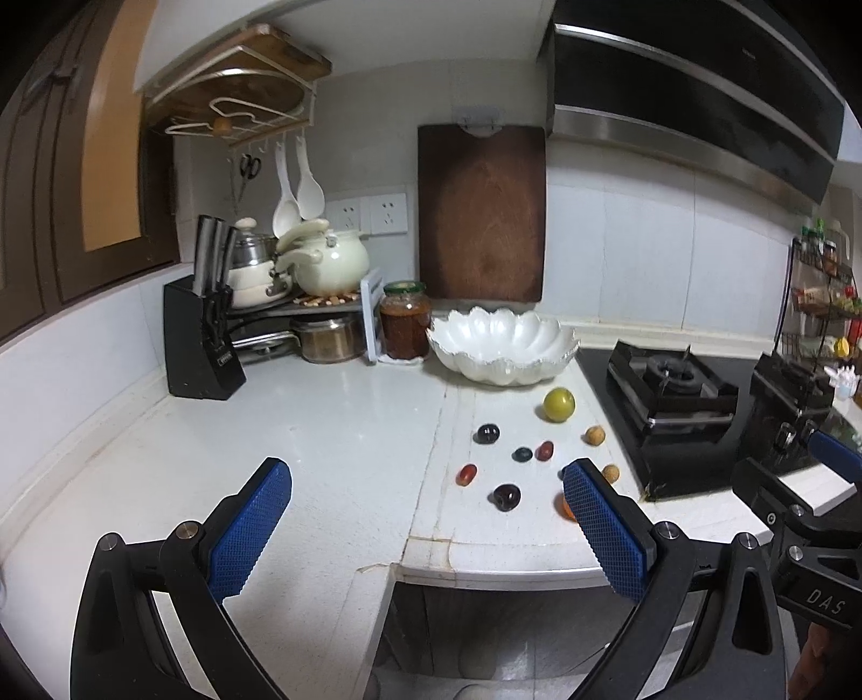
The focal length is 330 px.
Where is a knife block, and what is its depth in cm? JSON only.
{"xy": [202, 361], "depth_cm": 49.3}
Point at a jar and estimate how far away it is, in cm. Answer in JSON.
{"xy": [405, 307], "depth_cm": 61.4}
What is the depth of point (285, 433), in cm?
45.0
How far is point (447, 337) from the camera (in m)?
0.67
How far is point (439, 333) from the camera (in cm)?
64.5
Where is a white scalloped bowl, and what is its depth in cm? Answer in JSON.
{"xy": [501, 348], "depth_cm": 68.3}
